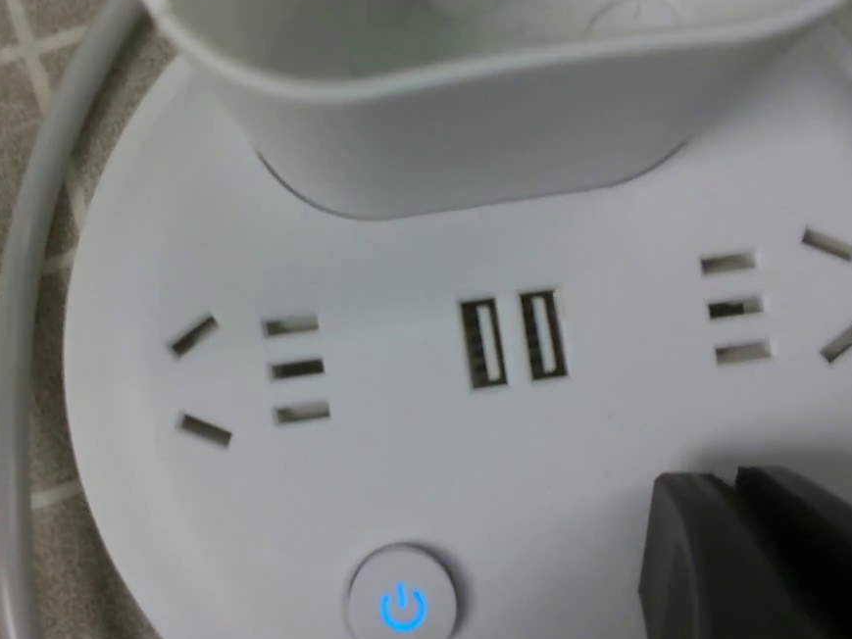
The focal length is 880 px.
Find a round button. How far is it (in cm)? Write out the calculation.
Pixel: (403, 601)
Edge pixels: (347, 602), (456, 602)
Size in pixels = 456 - 347 = 109 px
True size ≈ 1.5 cm
Depth = focal length * true size / size in pixels = 880 * 1.5 / 109 = 12.1 cm
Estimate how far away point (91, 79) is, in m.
0.156
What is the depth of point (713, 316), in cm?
12.5
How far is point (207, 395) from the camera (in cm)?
12.7
